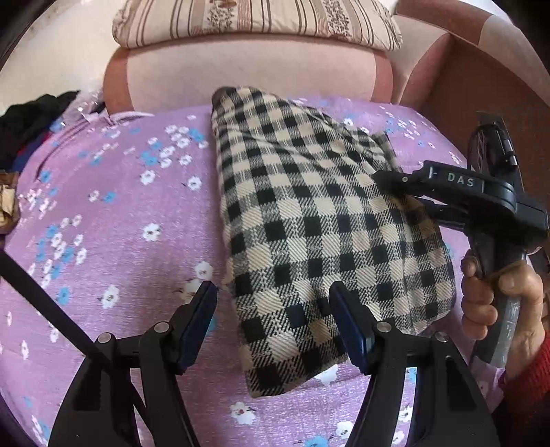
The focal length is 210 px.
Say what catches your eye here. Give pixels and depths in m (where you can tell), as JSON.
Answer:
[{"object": "checked garment", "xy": [309, 240], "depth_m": 0.137}, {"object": "striped pillow", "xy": [258, 20]}, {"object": "pink padded headboard", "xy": [254, 72], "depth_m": 0.378}]

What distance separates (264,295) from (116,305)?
0.16 m

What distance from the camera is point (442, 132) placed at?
46.5cm

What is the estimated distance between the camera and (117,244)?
192 mm

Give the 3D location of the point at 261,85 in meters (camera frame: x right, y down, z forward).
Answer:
(-0.029, -0.330, 0.404)

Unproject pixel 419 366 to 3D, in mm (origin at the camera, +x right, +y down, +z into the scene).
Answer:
(57, 53, 54)

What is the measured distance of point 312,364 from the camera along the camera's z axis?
0.10 m

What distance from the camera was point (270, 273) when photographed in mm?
126

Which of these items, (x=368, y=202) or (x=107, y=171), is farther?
(x=107, y=171)

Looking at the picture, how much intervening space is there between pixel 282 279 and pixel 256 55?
0.48 metres

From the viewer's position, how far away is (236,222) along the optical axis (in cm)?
15.2

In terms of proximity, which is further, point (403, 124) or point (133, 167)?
point (403, 124)

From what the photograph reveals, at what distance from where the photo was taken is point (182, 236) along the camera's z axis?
0.20 meters

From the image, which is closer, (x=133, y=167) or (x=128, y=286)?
(x=128, y=286)

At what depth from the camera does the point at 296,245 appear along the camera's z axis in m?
0.14

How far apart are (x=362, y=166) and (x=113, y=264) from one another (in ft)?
0.92

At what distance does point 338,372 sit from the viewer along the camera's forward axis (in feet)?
0.47

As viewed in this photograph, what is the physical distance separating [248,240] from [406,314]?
0.13m
